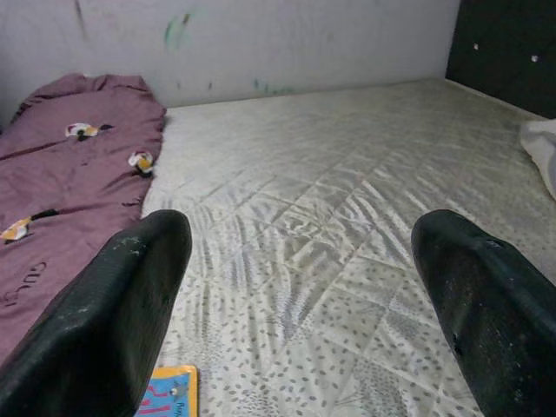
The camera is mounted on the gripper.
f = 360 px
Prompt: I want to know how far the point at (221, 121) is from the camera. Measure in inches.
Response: 46.5 in.

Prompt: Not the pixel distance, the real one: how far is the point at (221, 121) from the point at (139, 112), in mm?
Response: 257 mm.

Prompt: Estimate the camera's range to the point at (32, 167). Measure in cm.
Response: 89.4 cm.

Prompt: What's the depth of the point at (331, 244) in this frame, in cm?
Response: 64.6 cm.

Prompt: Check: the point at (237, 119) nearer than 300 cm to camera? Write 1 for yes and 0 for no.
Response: 1

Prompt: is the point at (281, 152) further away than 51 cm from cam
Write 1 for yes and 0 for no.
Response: 1

